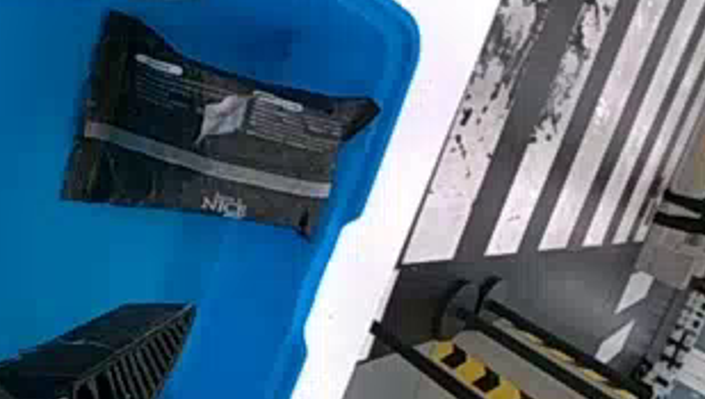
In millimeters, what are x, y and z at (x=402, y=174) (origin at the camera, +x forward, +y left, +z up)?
(446, -46, 23)

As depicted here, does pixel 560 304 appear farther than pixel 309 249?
Yes

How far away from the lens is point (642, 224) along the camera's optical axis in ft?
17.02

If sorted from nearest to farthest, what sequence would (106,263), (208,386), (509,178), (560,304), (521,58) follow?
(106,263) < (208,386) < (521,58) < (509,178) < (560,304)

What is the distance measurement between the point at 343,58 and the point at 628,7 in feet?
9.93

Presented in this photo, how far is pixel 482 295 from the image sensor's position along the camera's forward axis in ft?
8.93

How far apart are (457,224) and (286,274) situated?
1979 millimetres

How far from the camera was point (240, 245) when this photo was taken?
1.035 ft

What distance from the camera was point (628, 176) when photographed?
4.04 meters

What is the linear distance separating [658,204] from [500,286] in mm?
3678

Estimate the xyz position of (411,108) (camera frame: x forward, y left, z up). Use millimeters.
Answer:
(417, -51, 78)

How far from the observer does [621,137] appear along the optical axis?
348.8 cm

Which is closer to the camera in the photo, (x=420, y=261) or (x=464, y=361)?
(x=420, y=261)

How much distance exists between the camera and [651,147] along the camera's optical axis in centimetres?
422.0

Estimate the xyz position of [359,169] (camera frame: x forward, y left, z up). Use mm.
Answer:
(281, -4, 17)

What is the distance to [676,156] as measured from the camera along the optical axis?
5170mm

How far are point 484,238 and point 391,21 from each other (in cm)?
232.2

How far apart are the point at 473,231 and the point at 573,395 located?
3.075 feet

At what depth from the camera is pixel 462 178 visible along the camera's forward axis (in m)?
2.08

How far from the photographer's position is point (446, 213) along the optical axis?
6.869 ft

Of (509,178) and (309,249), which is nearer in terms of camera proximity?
(309,249)

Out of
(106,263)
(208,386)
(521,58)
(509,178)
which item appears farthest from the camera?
(509,178)

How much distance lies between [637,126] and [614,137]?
482 mm
